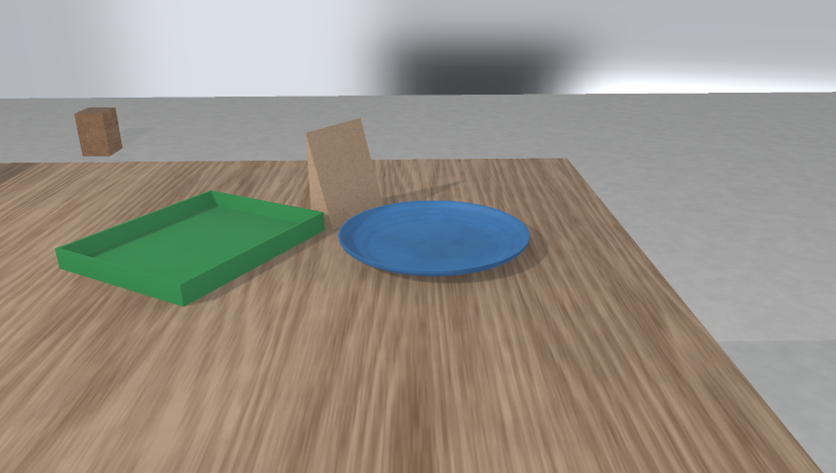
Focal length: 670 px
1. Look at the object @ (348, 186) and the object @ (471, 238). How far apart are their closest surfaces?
0.02 m
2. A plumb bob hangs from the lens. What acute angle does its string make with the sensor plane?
22 degrees
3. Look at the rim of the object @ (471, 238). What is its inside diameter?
0.17 m
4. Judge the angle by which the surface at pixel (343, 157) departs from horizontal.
73 degrees
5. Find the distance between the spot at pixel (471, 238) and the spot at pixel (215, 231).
0.24 m
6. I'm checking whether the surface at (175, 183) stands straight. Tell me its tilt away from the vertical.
90 degrees
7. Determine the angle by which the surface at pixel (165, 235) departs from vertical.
90 degrees
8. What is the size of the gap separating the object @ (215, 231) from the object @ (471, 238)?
0.03 m
